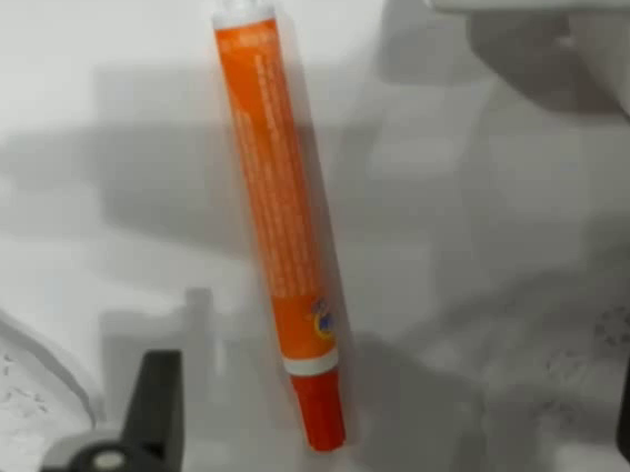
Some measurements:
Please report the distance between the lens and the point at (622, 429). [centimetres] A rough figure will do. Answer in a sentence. The point at (622, 429) appears at a camera distance of 16 cm.
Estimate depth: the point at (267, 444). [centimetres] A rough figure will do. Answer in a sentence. The estimated depth of the point at (267, 444) from the camera is 26 cm.
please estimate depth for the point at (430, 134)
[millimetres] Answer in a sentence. From the lens, the point at (430, 134) is about 225 mm away.
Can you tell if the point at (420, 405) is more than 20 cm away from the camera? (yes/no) Yes
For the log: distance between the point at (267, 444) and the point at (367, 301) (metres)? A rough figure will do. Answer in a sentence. Measured in 3D, the distance from the point at (267, 444) to the point at (367, 301) is 0.06 m.
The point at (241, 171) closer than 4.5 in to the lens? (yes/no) No
